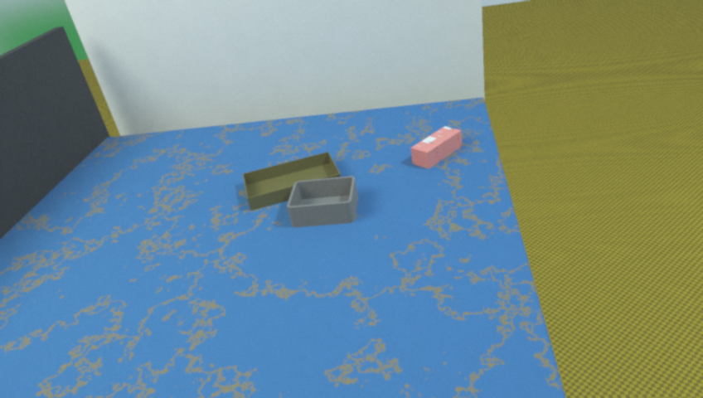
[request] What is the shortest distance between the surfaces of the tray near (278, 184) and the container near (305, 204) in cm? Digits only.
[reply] 1.1
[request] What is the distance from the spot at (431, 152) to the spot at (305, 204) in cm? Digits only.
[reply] 24.8
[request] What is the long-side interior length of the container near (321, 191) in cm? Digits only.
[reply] 9.9
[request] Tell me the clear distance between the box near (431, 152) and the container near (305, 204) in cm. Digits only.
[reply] 13.9
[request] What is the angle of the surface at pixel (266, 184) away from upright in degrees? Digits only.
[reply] 89
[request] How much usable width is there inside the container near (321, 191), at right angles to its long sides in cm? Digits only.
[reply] 7.7
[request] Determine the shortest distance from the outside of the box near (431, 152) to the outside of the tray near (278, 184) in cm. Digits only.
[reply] 14.1
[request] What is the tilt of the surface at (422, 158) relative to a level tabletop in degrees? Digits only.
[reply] 90
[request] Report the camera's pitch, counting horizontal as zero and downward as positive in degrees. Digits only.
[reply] 31
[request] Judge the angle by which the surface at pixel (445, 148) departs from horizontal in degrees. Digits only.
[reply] 90
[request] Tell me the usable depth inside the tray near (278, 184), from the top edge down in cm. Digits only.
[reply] 2.5
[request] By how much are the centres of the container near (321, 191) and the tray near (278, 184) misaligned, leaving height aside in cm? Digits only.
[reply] 12.3
